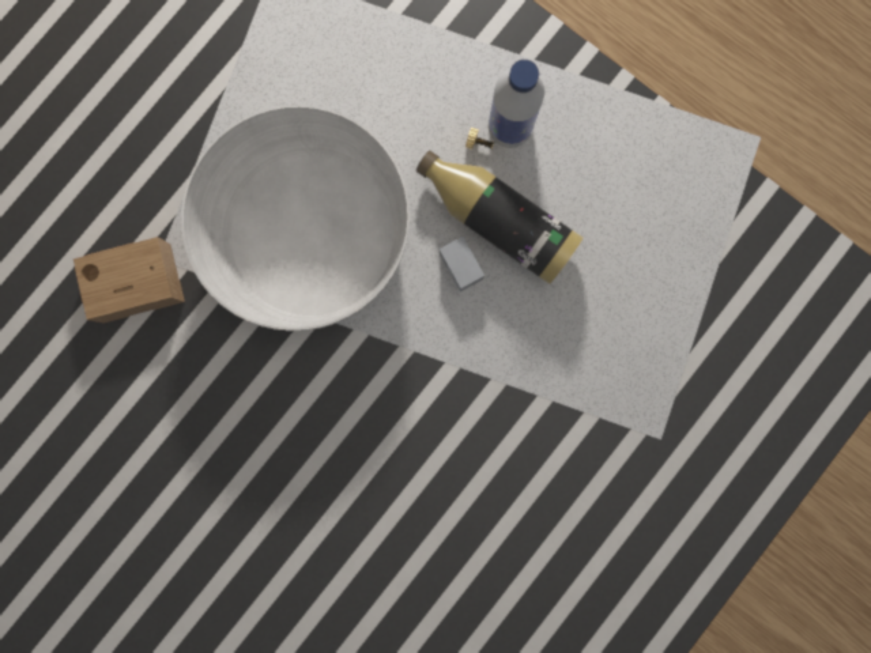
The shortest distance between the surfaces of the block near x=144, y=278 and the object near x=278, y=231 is 5.4 cm.
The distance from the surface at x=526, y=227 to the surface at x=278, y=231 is 29.3 cm.
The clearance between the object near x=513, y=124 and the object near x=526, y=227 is 4.5 cm.
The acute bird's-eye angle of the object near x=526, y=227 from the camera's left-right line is 36 deg.
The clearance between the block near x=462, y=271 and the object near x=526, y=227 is 1.3 cm.
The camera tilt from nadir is 5 deg.
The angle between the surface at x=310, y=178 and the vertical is 90 deg.
